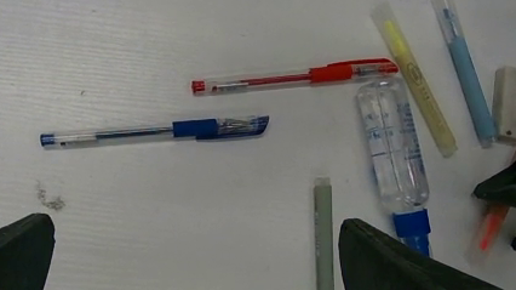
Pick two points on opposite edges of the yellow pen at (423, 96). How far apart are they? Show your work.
Actual size ≈ 12.2 cm
Edge pixels: (378, 6), (452, 154)
Size in the image = √((452 − 378)² + (154 − 6)²) = 165 px
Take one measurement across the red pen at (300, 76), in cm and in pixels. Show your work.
Actual size ≈ 14.9 cm
Edge pixels: (191, 88), (396, 66)
Size in the image = √((396 − 191)² + (88 − 66)²) = 206 px
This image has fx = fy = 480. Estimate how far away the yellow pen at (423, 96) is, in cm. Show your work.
Distance = focal length × actual size / size in the image = 480 × 12.2 / 165 = 35.5 cm
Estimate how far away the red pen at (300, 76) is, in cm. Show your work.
Distance = focal length × actual size / size in the image = 480 × 14.9 / 206 = 34.7 cm
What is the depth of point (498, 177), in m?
0.33
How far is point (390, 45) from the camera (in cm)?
34.6
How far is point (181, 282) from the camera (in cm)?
30.6
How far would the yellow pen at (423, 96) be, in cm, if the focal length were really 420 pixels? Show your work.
Distance = focal length × actual size / size in the image = 420 × 12.2 / 165 = 31.1 cm
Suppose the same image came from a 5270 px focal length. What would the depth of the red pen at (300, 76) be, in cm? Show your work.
Distance = focal length × actual size / size in the image = 5270 × 14.9 / 206 = 381.2 cm
